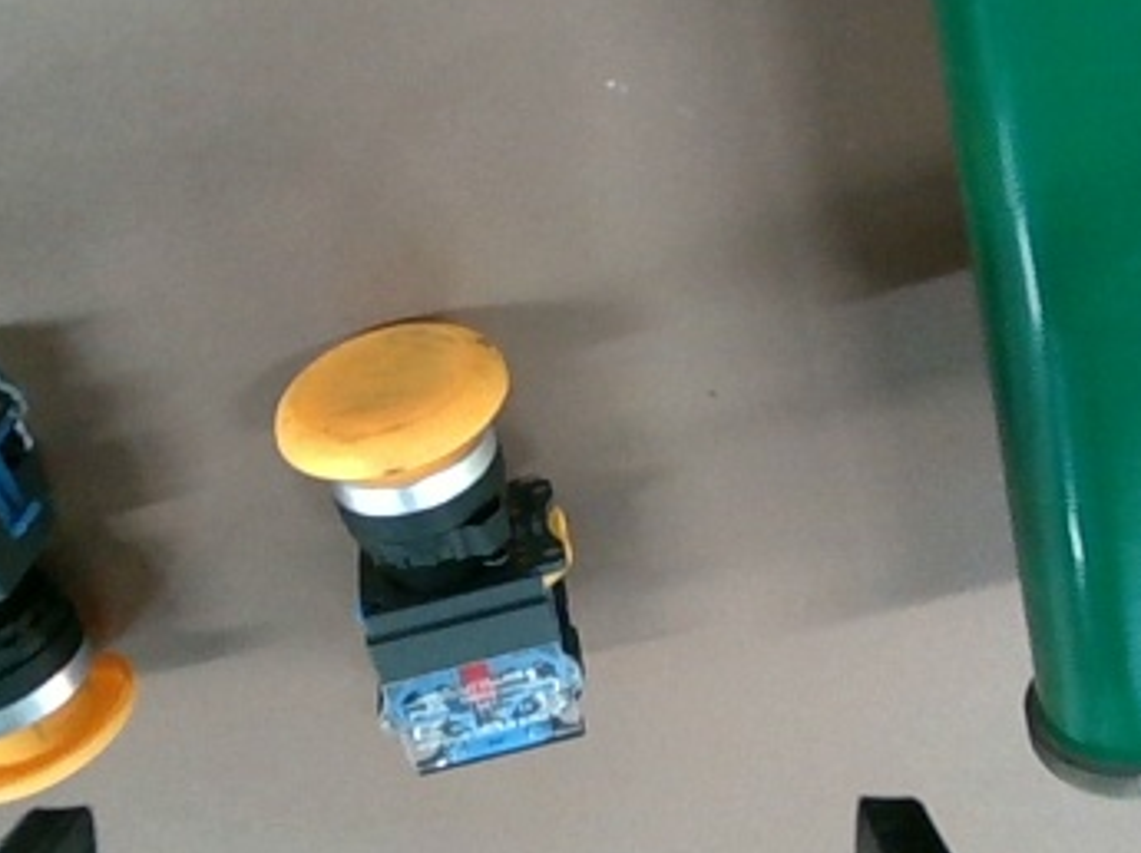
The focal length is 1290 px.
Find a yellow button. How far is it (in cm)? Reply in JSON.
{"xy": [398, 398], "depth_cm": 20.5}
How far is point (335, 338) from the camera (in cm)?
22.7
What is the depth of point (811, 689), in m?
0.271
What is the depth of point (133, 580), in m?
0.252
